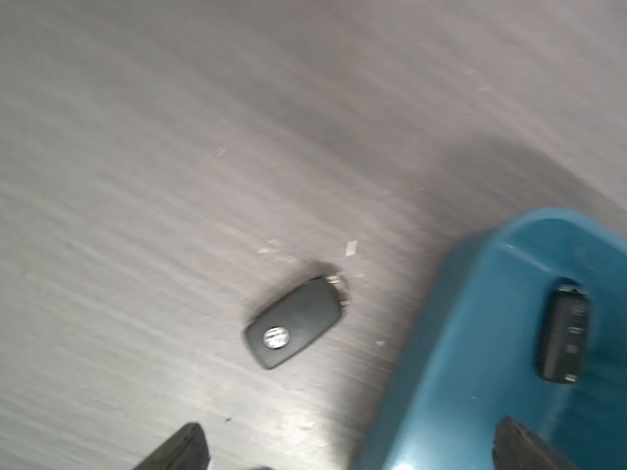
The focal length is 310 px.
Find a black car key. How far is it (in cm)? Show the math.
Location: (291, 323)
Endpoints: (283, 296), (314, 340)
Size in pixels = sqrt((314 - 283)^2 + (340 - 296)^2) = 54 px
True size: about 3.3 cm
Distance from the camera = focal length * true size / size in pixels = 310 * 3.3 / 54 = 18.9 cm
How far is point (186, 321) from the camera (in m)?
0.198
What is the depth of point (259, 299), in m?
0.205
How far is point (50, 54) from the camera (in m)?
0.176
